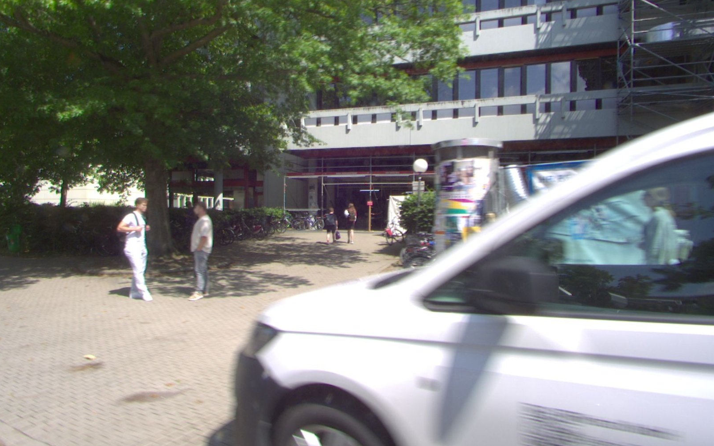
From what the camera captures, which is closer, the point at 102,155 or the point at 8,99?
the point at 8,99

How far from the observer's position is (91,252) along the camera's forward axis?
46.3 ft

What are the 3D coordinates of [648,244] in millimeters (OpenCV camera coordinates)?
(903, 62, 1415)

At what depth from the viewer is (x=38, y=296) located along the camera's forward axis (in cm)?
751

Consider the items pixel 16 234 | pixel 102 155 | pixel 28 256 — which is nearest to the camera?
pixel 102 155

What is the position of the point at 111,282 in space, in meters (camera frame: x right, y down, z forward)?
(-5.20, 1.21, 8.91)

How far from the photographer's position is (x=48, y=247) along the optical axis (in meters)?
16.1

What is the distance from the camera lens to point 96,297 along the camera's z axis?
7.55 metres

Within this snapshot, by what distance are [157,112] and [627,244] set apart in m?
10.6

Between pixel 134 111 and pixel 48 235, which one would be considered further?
pixel 48 235

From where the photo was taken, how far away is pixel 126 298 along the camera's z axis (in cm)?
745

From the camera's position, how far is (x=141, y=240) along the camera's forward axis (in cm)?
765

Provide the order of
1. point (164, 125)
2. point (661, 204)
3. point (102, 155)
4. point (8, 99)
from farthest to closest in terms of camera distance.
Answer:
1. point (164, 125)
2. point (102, 155)
3. point (8, 99)
4. point (661, 204)

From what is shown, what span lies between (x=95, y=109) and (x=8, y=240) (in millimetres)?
10727

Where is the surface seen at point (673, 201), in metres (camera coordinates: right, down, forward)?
(0.92, -0.06, 1.33)

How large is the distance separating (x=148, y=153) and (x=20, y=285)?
397 centimetres

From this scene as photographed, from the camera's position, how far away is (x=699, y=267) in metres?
2.53

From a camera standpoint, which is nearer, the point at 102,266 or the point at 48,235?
the point at 102,266

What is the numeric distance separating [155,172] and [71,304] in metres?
5.33

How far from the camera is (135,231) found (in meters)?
7.56

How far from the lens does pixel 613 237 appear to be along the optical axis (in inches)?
56.8

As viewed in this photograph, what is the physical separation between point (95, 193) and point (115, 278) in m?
54.4

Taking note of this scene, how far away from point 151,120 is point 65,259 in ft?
17.8
